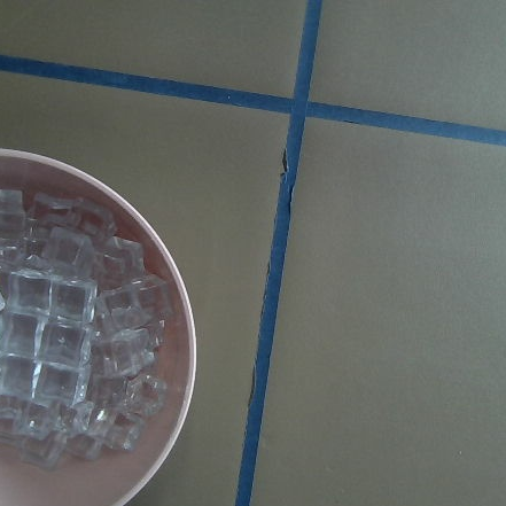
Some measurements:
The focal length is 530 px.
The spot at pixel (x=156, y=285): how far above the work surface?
It's 2.2 inches up.
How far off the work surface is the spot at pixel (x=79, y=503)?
It's 2.9 inches up.
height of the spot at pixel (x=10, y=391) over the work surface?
Its height is 2.1 inches.
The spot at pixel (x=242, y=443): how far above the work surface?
Its height is 0.0 inches.
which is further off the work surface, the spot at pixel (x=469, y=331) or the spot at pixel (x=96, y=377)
It's the spot at pixel (x=96, y=377).
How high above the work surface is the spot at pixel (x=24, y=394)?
Its height is 2.2 inches.
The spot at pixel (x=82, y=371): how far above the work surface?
It's 2.2 inches up.
